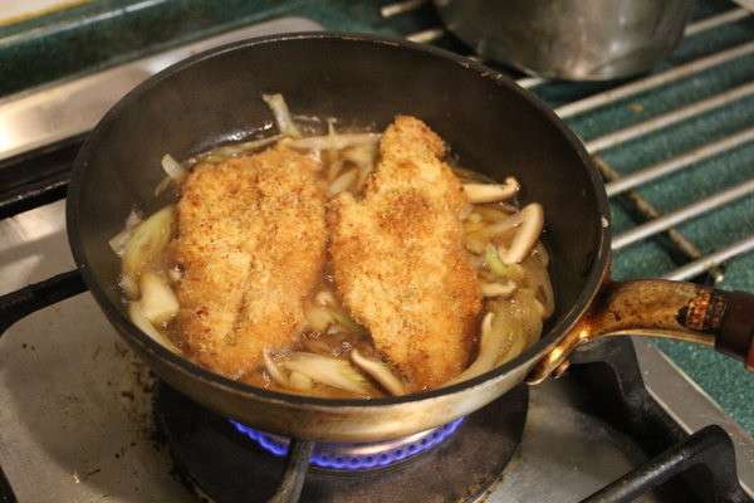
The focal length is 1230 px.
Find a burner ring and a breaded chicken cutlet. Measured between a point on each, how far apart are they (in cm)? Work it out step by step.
Burner ring: pixel (356, 450), depth: about 56.8 cm
Breaded chicken cutlet: pixel (409, 257), depth: about 60.4 cm
Difference in the image plane: about 9.2 cm
Depth difference = 60.4 - 56.8 = 3.6 cm
Straight-line distance = sqrt(difference in the image plane^2 + depth difference^2) = sqrt(9.2^2 + 3.6^2) = 9.9 cm
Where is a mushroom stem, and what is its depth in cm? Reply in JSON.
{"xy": [525, 234], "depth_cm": 63.3}
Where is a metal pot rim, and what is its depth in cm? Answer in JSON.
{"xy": [323, 401], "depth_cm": 48.0}
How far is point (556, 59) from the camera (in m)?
0.74
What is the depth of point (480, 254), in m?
0.63
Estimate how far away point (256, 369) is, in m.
0.57
